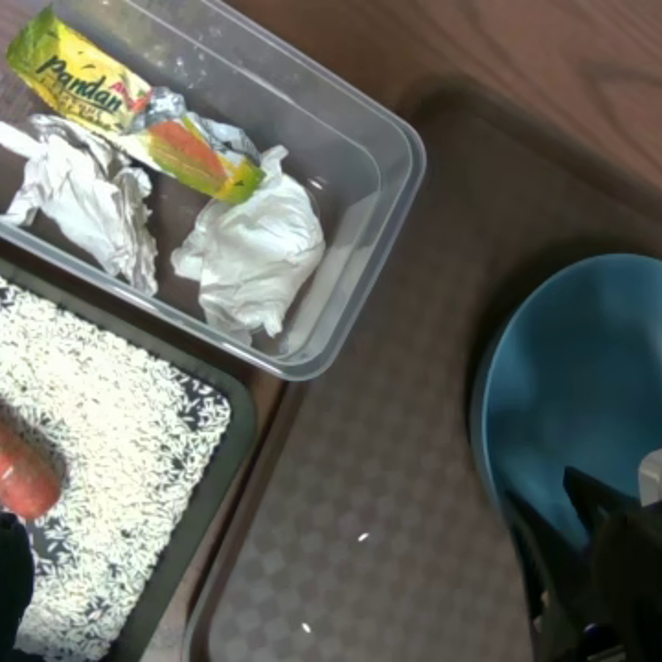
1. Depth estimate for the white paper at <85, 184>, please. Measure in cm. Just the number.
29.4
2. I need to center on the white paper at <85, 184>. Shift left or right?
left
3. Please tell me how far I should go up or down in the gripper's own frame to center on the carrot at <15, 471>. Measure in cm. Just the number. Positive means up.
-11.9
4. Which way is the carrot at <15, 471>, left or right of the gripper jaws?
left
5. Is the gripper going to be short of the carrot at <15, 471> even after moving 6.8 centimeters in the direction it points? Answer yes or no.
yes
